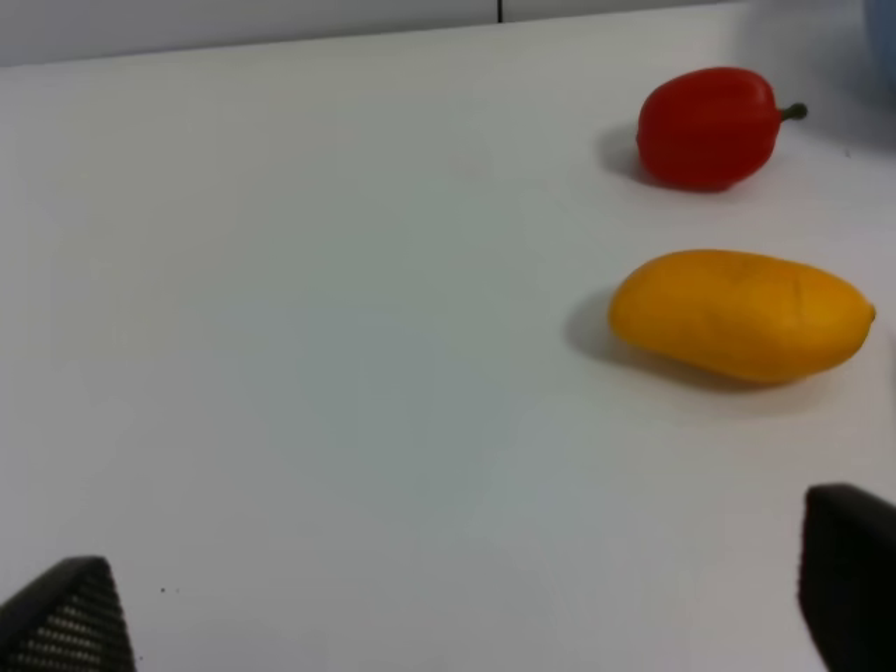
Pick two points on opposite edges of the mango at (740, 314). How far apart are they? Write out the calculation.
Actual size ~ 6.1 cm
Opposite edges: (726, 373), (756, 254)
Size in pixels = sqrt((756 - 726)**2 + (373 - 254)**2) = 123 px
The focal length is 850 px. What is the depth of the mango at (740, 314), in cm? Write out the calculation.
Depth = focal length * actual size / size in pixels = 850 * 6.1 / 123 = 42.2 cm
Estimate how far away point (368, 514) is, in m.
0.393
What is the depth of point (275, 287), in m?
0.494
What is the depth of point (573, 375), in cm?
43.9
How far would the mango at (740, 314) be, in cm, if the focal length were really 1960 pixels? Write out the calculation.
Depth = focal length * actual size / size in pixels = 1960 * 6.1 / 123 = 97.2 cm
